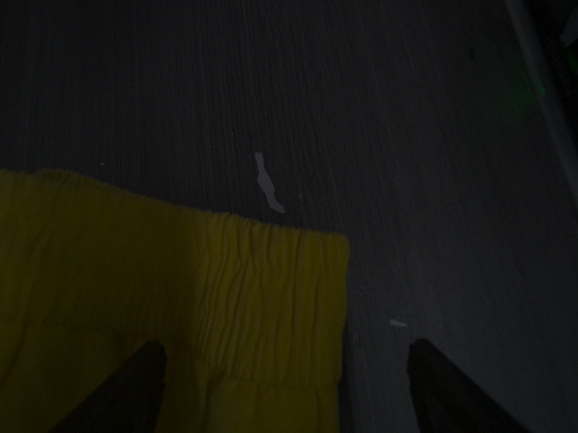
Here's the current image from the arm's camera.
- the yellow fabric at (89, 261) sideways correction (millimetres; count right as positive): -77
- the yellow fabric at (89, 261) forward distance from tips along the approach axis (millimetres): 31
